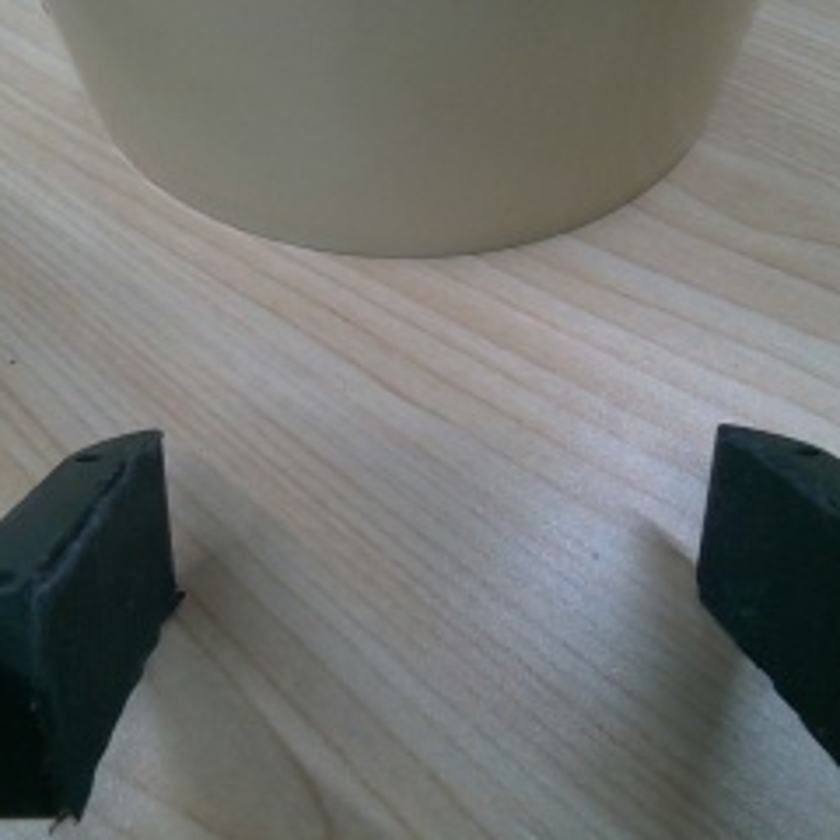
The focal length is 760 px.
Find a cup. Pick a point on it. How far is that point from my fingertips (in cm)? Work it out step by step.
Where the fingertips would meet: at (433, 463), depth: about 11.2 cm
Cup: at (365, 127), depth: about 10.9 cm
Ahead = object depth - fingertip depth = 10.9 - 11.2 = -0.3 cm
Right of the fingertips: about -1.0 cm
Down from the fingertips: about -4.9 cm
Straight-line distance = sqrt(ahead^2 + right^2 + down^2) = sqrt((-0.3)^2 + (-1.0)^2 + (-4.9)^2) = 5.0 cm
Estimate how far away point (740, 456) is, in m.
0.081
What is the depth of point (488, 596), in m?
0.102
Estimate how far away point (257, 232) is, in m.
0.134
